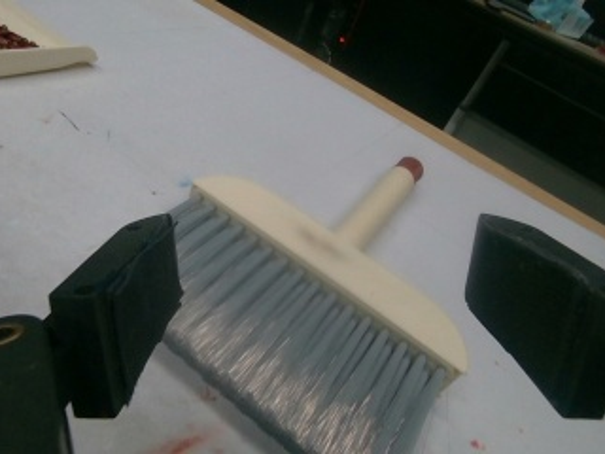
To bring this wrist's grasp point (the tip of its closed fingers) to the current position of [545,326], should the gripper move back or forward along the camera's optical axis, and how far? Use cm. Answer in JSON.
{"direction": "back", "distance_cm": 3.6}

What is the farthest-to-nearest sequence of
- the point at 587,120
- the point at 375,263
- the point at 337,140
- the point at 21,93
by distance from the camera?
the point at 587,120 → the point at 337,140 → the point at 21,93 → the point at 375,263

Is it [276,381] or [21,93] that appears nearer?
[276,381]

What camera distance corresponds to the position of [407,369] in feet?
0.601

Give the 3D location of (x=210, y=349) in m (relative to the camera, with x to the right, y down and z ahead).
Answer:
(-0.036, 0.048, 0.161)

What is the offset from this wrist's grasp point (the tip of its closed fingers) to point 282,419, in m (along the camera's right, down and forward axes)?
(-0.013, 0.064, 0.039)

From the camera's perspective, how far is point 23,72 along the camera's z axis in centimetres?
27.1

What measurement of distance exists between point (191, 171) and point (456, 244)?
193mm

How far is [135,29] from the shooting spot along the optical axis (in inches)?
15.34

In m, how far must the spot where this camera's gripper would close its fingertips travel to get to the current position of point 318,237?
0.101

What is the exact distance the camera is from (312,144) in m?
0.338

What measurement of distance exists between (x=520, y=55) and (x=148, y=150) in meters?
1.540

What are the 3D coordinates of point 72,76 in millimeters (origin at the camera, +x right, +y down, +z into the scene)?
(-167, -109, 292)

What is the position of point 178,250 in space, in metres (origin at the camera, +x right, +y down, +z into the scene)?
(-0.057, 0.011, 0.188)

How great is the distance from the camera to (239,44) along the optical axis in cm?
45.1

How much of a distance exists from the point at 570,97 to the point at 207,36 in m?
1.425

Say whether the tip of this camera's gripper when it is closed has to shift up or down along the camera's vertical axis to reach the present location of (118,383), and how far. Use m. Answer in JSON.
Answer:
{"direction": "down", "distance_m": 0.020}

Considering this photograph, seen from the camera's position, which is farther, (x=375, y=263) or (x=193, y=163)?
(x=193, y=163)

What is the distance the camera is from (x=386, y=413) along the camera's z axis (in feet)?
0.539

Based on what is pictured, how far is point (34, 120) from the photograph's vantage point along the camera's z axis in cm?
24.4

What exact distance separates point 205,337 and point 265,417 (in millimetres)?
38

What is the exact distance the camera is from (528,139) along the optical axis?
1537 mm

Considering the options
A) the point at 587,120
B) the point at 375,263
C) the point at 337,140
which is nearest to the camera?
the point at 375,263

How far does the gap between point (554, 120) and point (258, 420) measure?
165.6 cm

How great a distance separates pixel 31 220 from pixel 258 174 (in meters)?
0.137

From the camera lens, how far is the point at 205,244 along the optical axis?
19.6 centimetres

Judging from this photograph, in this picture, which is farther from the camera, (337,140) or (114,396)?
(337,140)
